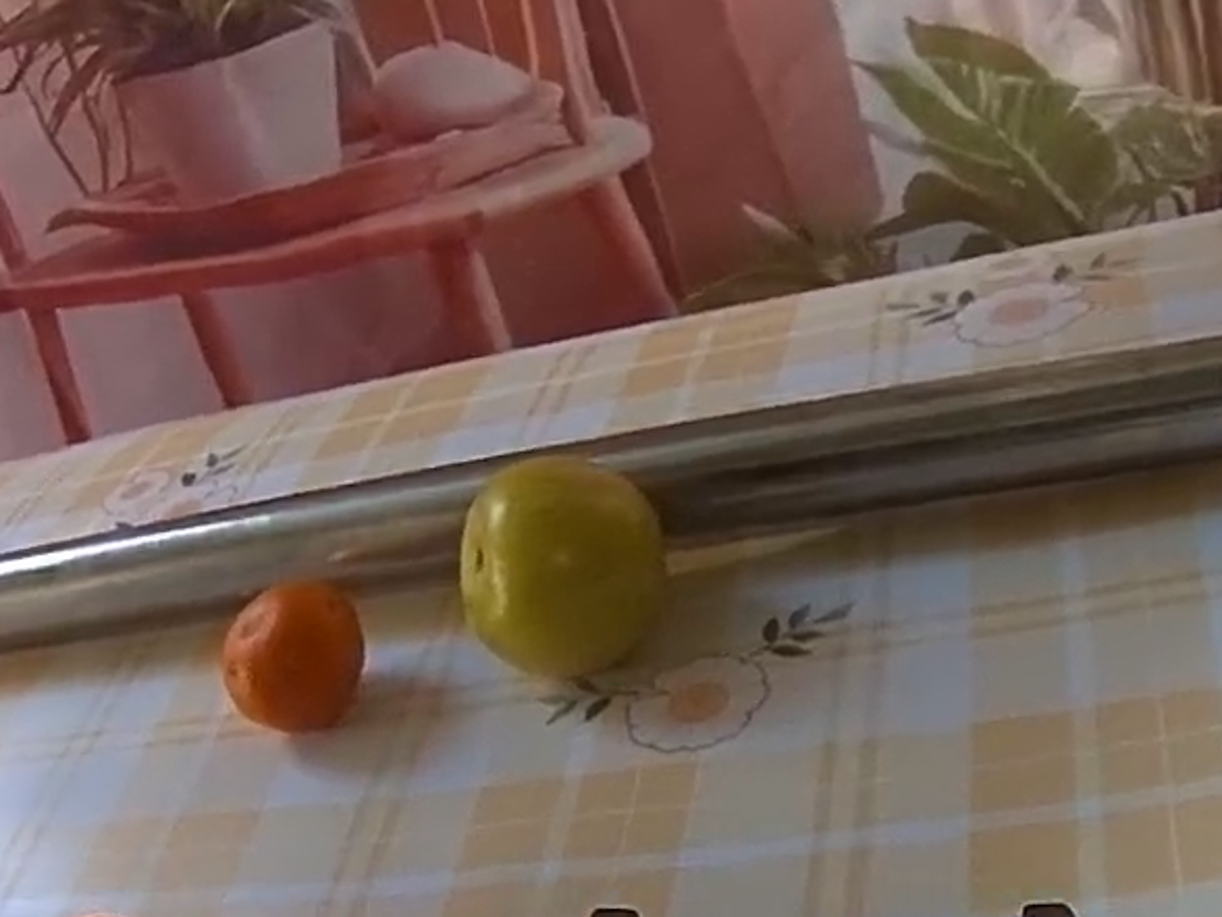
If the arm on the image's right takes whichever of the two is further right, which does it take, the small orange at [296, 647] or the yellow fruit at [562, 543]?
The yellow fruit.
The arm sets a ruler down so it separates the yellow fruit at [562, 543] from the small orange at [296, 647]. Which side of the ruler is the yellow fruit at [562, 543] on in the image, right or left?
Right.
